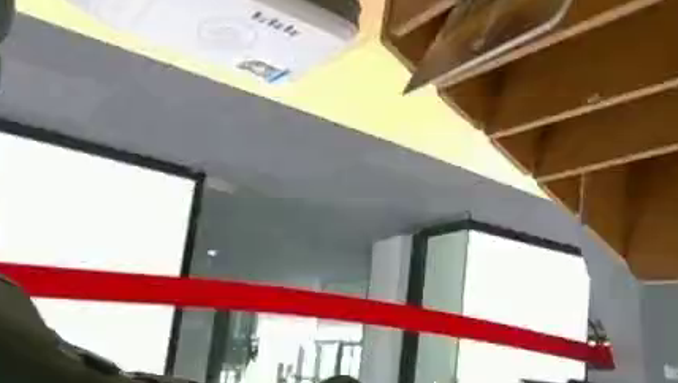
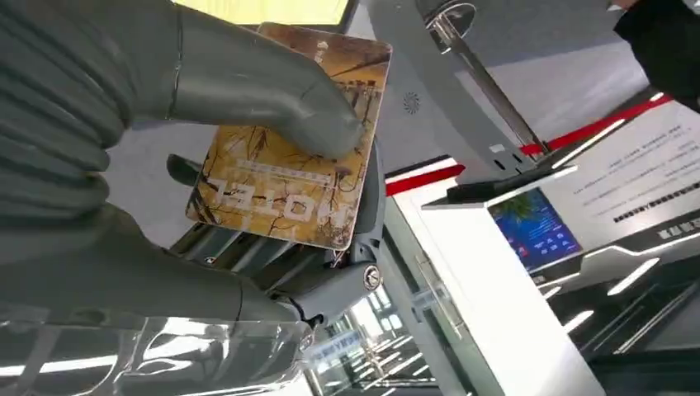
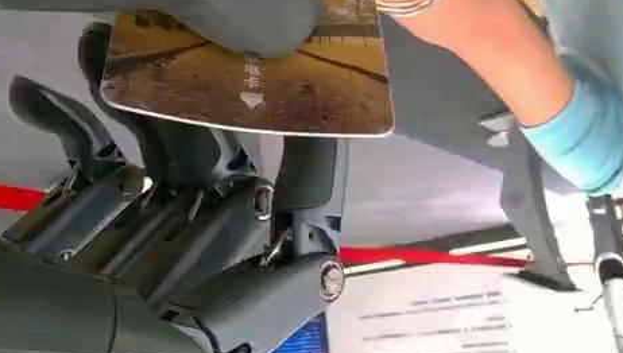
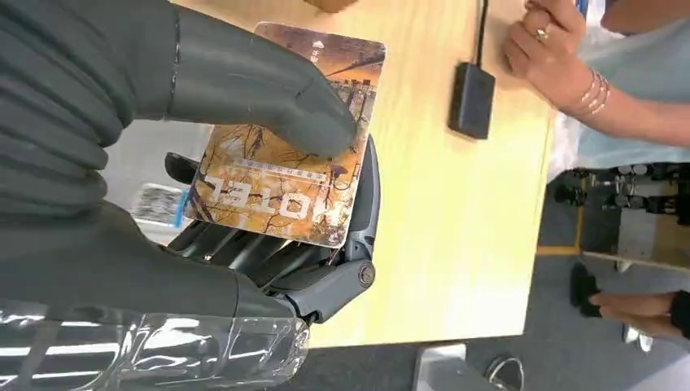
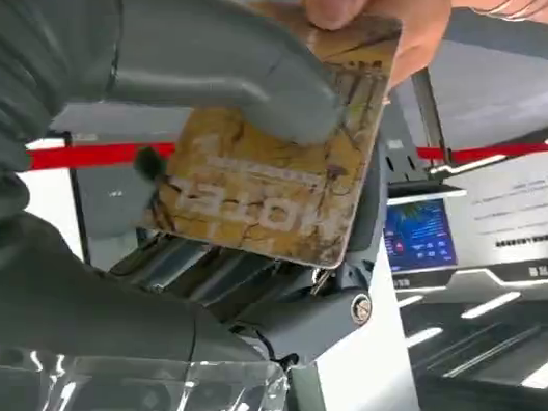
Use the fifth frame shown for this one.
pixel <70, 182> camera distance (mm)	3222
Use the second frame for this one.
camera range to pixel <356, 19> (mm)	1603
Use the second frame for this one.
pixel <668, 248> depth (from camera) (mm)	5768
